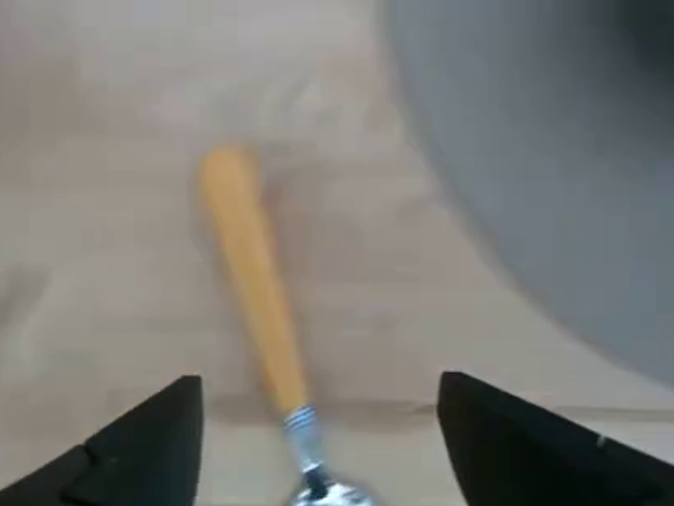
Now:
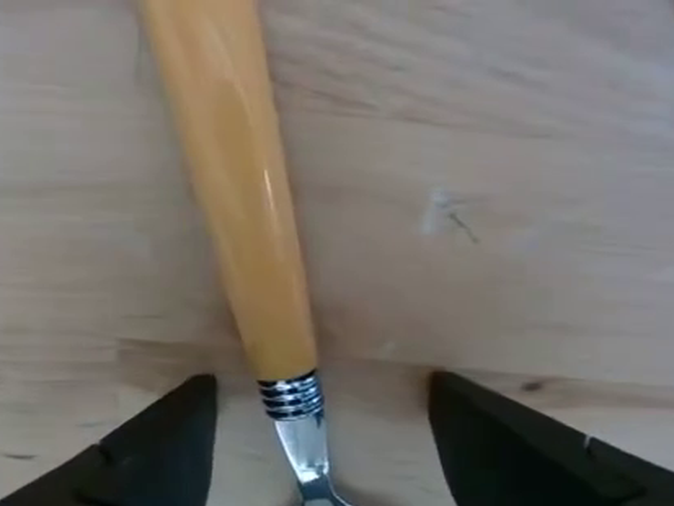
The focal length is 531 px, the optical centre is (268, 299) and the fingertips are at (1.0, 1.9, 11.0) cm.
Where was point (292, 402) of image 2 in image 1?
[298, 422]
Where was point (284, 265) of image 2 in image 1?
[287, 341]
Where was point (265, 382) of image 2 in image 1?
[283, 412]
